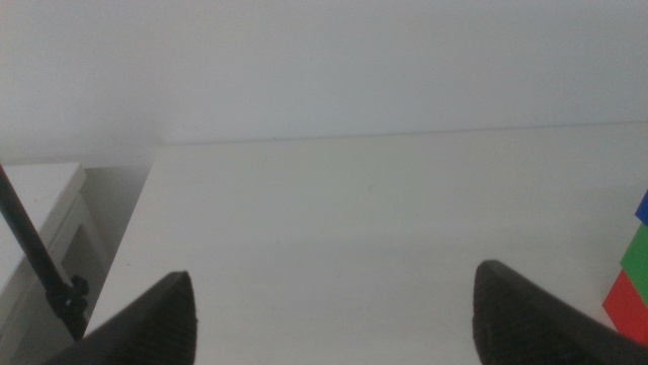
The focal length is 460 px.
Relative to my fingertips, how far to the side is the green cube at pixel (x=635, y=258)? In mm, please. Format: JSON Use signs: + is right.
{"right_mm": 259}

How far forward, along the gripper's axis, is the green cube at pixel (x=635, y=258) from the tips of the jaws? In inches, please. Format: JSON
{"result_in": 9.4}

